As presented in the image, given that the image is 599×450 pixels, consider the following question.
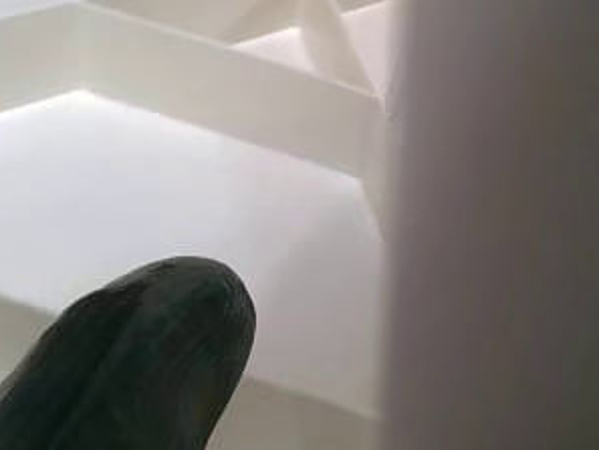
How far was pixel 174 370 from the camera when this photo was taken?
0.259 feet

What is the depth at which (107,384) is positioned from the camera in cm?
7.1

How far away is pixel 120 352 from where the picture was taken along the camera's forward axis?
74 mm

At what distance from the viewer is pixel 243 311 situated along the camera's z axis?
0.366ft

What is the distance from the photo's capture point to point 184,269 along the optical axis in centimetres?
9.3

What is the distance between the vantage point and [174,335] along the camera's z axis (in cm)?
8.0

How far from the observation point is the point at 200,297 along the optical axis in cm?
8.7

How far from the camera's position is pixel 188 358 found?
0.082m
